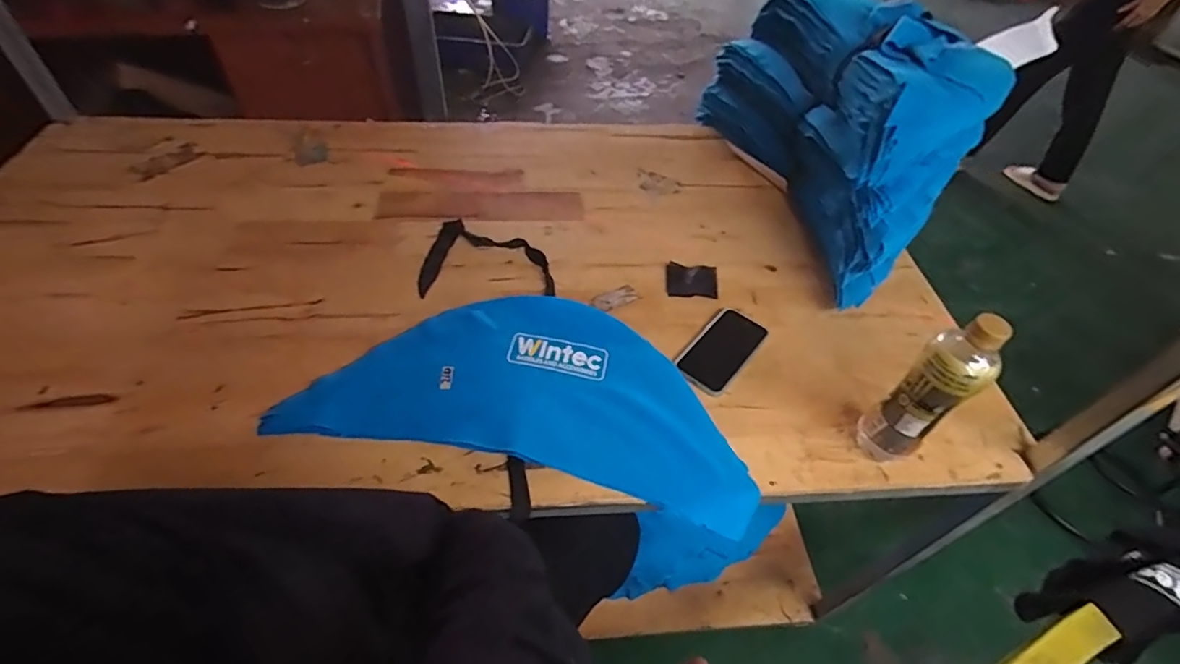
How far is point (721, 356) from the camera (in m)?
0.722
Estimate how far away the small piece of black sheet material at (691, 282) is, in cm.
81.1
